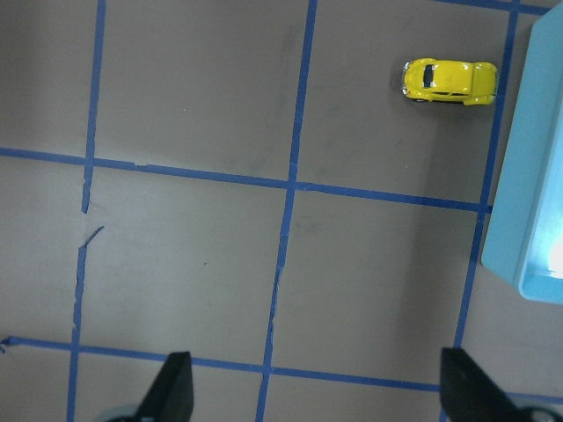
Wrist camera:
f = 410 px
[INFO] fingertips to the yellow beetle car at (431, 79): 398 mm
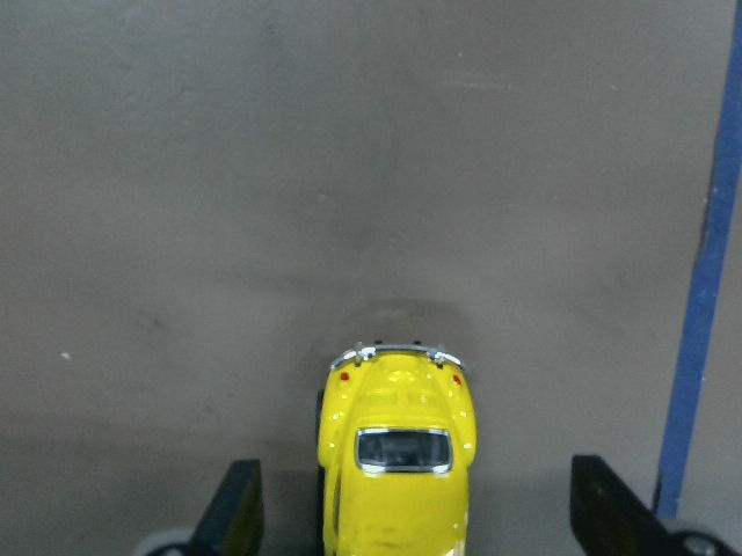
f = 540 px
[INFO] fingertips to the yellow beetle car at (395, 408): 27 mm
